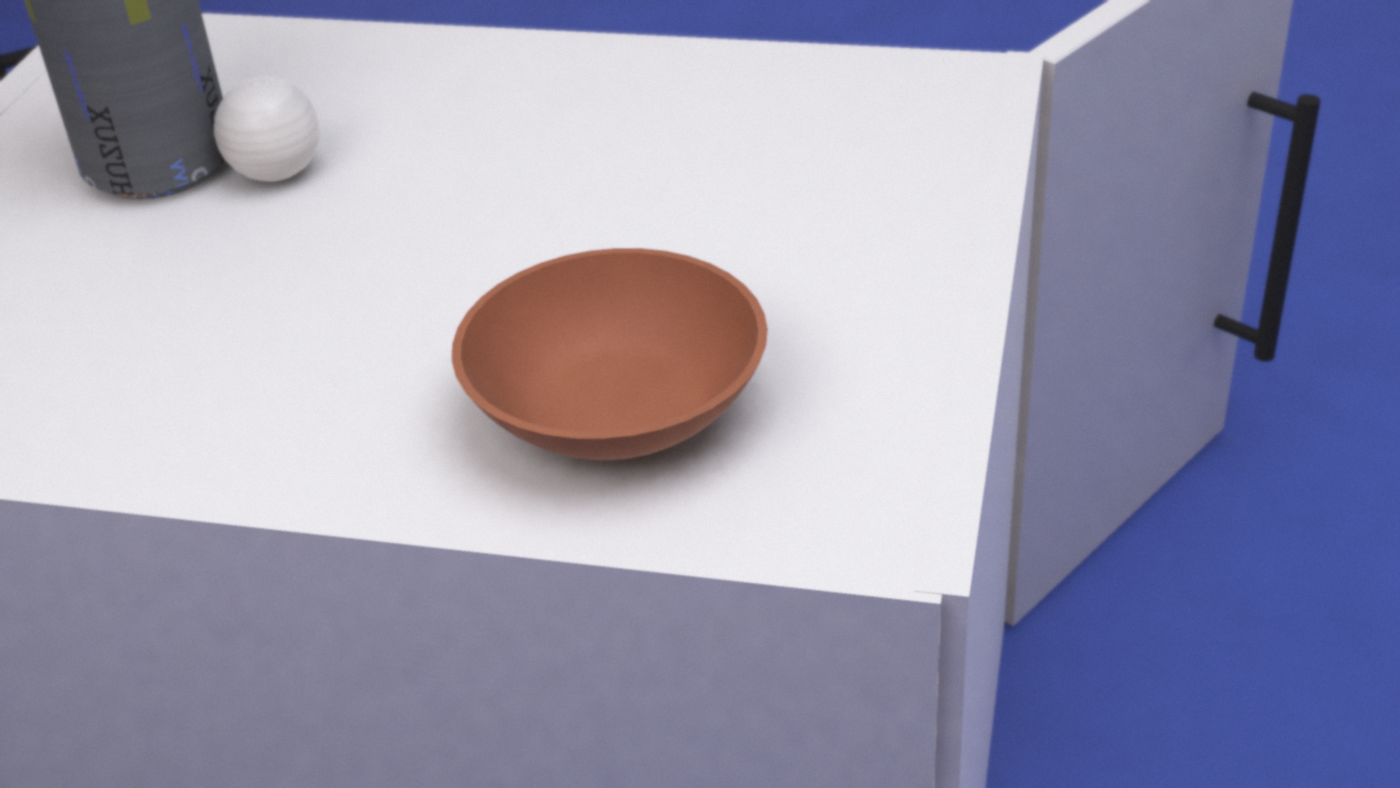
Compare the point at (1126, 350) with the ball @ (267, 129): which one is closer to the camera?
The ball @ (267, 129)

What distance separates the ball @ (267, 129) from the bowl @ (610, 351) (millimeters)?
176 millimeters

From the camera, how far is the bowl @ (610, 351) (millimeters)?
591 millimeters

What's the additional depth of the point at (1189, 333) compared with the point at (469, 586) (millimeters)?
425 millimeters

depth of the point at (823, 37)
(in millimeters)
1476 millimeters

